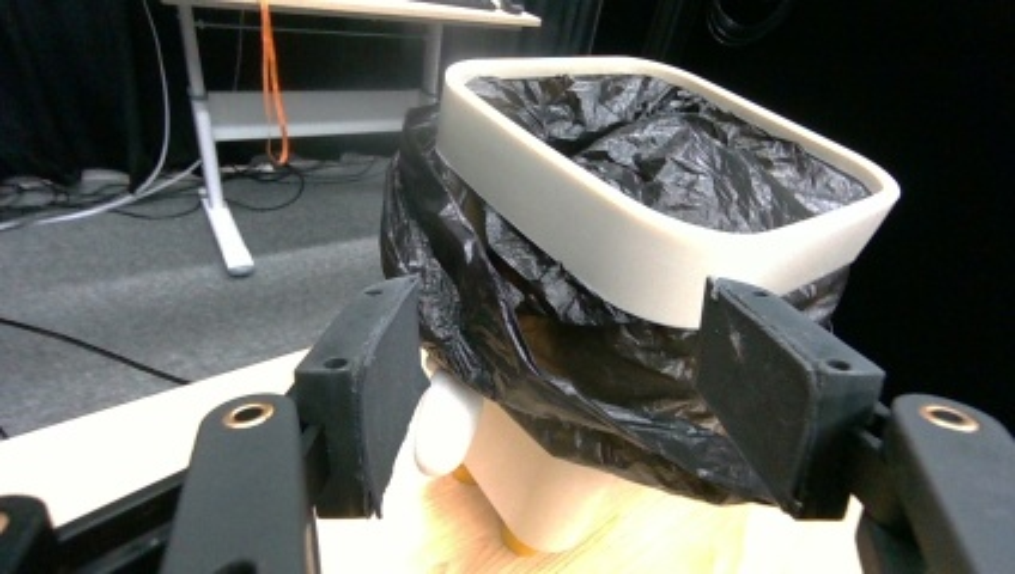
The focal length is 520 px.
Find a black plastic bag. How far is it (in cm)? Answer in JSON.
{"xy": [582, 367], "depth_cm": 19.5}
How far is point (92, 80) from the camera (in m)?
1.535
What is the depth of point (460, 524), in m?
0.382
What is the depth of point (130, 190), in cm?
165.8
